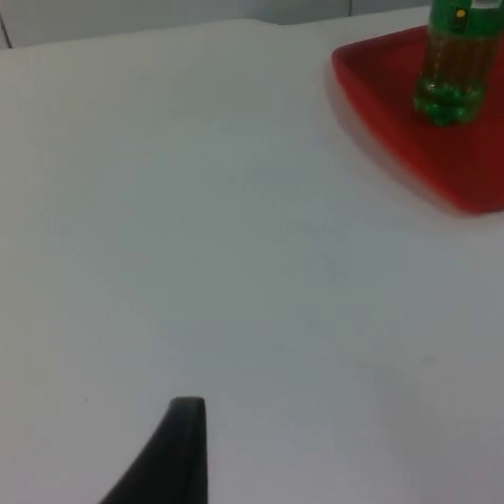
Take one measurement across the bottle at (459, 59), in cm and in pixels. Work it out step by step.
Real size ≈ 5.8 cm
Endpoints: (425, 53), (492, 66)
Apparent size = sqrt((492 - 425)^2 + (66 - 53)^2) = 68 px
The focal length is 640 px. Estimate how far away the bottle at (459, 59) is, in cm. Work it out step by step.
Depth = focal length * real size / apparent size = 640 * 5.8 / 68 = 54.6 cm
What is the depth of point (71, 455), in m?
0.409
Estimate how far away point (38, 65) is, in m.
0.698
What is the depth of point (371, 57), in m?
0.679
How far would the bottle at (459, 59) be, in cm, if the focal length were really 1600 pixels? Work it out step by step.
Depth = focal length * real size / apparent size = 1600 * 5.8 / 68 = 136.5 cm
